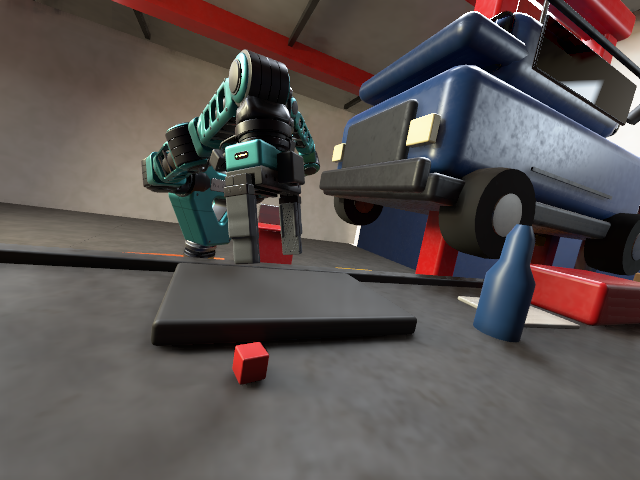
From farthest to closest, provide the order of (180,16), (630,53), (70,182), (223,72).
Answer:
(223,72), (70,182), (180,16), (630,53)

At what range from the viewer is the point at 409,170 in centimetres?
121.1

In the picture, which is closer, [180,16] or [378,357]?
[378,357]

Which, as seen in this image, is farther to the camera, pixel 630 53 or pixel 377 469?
pixel 630 53

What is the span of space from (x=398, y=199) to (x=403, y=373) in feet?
3.65

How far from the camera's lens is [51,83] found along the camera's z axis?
6.25 meters

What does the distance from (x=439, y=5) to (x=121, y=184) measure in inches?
320.75

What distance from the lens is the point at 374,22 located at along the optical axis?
475.2 cm

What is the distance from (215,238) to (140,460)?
0.81 m

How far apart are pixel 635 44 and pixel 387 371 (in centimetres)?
608.5

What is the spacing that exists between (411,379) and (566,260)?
5.17m

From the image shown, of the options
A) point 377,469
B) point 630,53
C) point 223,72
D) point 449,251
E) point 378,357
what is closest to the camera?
point 377,469

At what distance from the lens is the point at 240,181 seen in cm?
27.6

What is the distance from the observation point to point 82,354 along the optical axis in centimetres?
32.7

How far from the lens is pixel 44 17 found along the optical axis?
6.01m

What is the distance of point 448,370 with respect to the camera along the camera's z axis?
1.439 feet

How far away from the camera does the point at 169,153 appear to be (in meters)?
0.61

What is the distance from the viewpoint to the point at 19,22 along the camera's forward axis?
5.88 m

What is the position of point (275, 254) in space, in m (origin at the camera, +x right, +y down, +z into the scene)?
(-0.562, 0.183, 3.315)

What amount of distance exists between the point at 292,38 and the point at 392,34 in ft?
6.52

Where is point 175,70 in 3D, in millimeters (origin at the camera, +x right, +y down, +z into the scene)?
(-3912, -4589, 7112)

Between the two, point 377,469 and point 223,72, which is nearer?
point 377,469

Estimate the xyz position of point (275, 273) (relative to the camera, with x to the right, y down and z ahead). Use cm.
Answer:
(-11.7, 8.8, 68.8)
